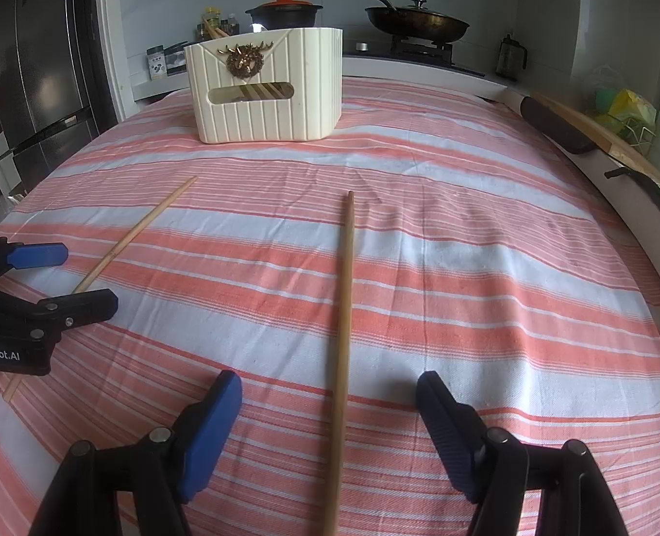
Question: closer one? the point at (578, 350) / the point at (549, 136)
Answer: I'd say the point at (578, 350).

Question: camera to the point at (168, 95) distance pls
(in mm)
Answer: Roughly 615 mm.

Question: How far does the point at (311, 519) lie from the point of view of this shot? (in mm)
Answer: The point at (311, 519) sits about 76 mm away.

Question: Camera-wise, the point at (163, 341) or the point at (518, 78), which is closer?
Answer: The point at (163, 341) sits closer.

Question: Estimate, in the real 3D scene, the distance from the point at (518, 78) to the point at (578, 350). (in mm)
Answer: Close to 1153 mm.

